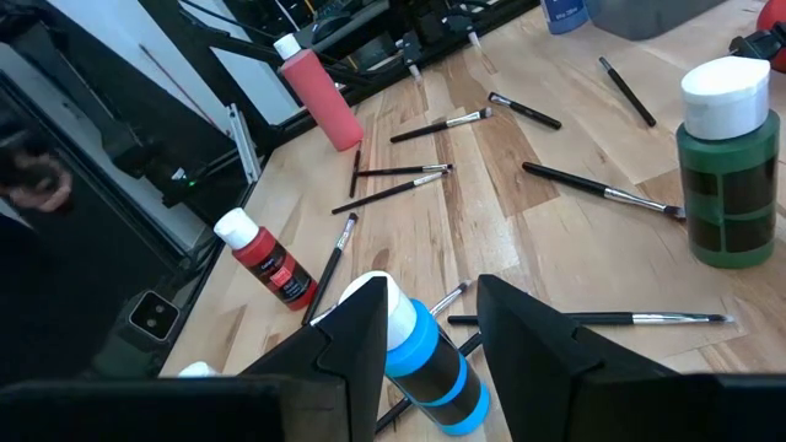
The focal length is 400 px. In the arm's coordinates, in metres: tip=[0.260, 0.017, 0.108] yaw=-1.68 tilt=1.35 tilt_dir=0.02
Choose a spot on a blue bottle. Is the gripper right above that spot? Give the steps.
Blue bottle: at (420, 357)
Going straight down, the gripper lands: below the image
Error right in the image ≈ -0.035 m
Error up in the image ≈ 0.026 m
Image right, in the arm's axes = (cos(yaw), sin(yaw)) = (cos(-1.68), sin(-1.68)) = (-0.109, -0.994)
Image up, in the arm's axes = (-sin(yaw), cos(yaw)) = (0.994, -0.109)
Move = error right × image right + error up × image up = -0.035 × (-0.109, -0.994) + 0.026 × (0.994, -0.109) = (0.030, 0.032) m
Goal = tip + move = (0.260, 0.017) + (0.030, 0.032) = (0.290, 0.049) m
Length of the move = √(0.030² + 0.032²) = 0.044 m
Lined up (within 0.02 m)? 0.044 ≥ 0.02, so no
